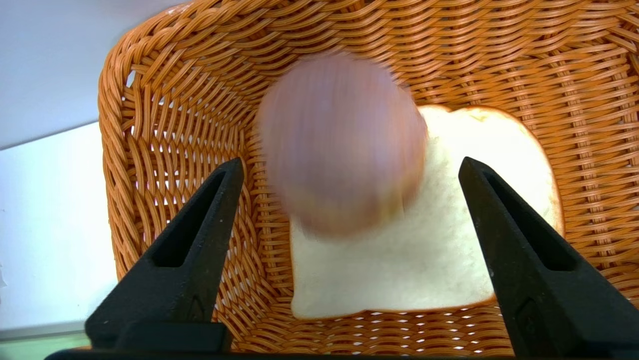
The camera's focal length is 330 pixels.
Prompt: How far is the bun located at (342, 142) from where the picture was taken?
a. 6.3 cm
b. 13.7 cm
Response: b

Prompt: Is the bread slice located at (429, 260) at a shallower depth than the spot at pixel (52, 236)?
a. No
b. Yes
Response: b

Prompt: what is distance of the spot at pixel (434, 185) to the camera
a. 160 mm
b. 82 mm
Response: a

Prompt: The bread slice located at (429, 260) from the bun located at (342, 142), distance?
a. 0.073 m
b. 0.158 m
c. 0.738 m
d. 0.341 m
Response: a

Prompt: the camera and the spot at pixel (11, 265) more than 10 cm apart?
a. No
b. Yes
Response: b

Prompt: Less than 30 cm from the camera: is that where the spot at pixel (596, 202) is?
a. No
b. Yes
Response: b

